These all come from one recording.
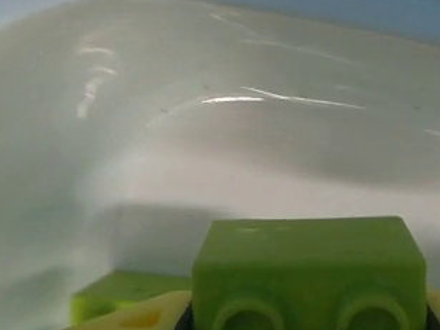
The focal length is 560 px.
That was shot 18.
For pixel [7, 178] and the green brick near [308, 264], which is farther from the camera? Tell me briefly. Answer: Pixel [7, 178], by depth.
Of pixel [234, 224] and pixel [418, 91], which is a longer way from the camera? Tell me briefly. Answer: Pixel [418, 91], it's more distant.
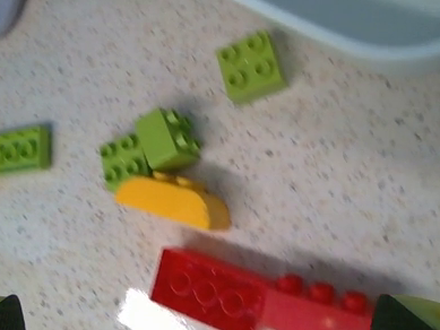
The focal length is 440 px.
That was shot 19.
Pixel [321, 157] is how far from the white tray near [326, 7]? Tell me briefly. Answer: approx 8.6 centimeters
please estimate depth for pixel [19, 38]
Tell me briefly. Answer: It's about 34.9 centimeters away.
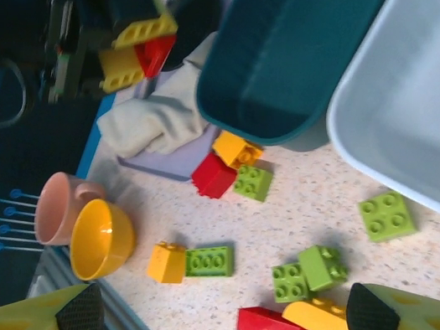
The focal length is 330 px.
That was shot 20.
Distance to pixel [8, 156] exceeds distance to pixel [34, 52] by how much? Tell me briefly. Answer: Around 40.1 centimeters deeper.
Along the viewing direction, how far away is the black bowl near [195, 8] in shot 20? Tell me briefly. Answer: I'd say 49.5 centimeters.
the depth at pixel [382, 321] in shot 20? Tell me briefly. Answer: The camera is 7.4 centimeters from pixel [382, 321] in shot 20.
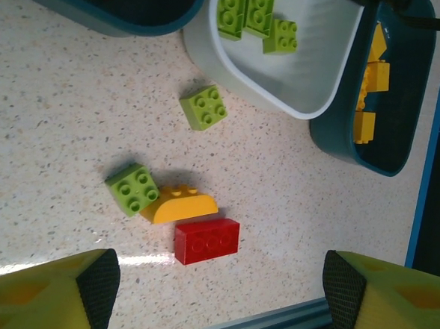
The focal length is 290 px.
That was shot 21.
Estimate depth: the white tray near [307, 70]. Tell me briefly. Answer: It's roughly 31.7 centimeters from the lens.
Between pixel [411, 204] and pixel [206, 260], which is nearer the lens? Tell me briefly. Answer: Pixel [206, 260] is the nearer one.
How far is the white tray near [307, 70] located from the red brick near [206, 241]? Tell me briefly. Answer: Around 21.1 centimeters.
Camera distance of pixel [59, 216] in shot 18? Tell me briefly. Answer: 13.0 centimeters from the camera.
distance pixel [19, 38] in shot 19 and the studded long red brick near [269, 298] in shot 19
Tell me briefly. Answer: Roughly 28.4 centimeters in a straight line.
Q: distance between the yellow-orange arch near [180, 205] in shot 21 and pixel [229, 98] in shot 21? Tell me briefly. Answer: Roughly 12.2 centimeters in a straight line.
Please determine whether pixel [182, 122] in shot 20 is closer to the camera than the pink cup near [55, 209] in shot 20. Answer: Yes.
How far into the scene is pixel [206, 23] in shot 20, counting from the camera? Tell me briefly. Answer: Depth: 46.2 centimeters.
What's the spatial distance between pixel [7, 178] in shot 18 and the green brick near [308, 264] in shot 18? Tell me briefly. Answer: Estimated: 6.2 centimeters.
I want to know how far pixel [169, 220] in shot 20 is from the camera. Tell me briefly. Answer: 43.7 centimeters.
